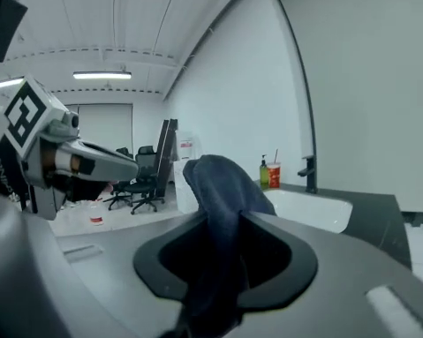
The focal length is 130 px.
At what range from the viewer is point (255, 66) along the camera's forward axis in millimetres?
859

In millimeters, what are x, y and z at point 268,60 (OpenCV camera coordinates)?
(416, -815, 739)

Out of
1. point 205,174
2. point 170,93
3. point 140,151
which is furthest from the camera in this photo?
point 170,93

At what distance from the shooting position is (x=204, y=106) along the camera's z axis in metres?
1.669

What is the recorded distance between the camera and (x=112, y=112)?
3116 millimetres

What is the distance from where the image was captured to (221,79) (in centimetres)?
128.0

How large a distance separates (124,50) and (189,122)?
1.765 meters

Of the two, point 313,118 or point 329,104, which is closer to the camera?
point 329,104

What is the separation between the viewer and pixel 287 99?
0.712 m

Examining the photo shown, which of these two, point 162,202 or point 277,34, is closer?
point 277,34

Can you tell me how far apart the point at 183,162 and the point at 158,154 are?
1045 mm

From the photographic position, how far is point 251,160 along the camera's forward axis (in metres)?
1.109

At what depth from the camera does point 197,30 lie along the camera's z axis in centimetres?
123.3

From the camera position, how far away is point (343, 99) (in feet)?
1.658

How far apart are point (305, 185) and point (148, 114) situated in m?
4.024

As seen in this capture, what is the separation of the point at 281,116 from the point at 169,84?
9.810 ft

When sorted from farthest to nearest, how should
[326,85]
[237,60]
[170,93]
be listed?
[170,93] > [237,60] > [326,85]

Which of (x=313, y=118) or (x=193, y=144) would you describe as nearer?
(x=313, y=118)

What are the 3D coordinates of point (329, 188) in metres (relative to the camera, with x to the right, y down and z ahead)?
(0.790, 0.161, 0.709)

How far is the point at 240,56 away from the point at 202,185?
1.390 m

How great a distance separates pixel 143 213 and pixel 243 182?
7.761 feet

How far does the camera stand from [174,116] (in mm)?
2905

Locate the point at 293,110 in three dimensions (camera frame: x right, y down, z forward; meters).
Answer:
(0.523, -0.366, 0.697)
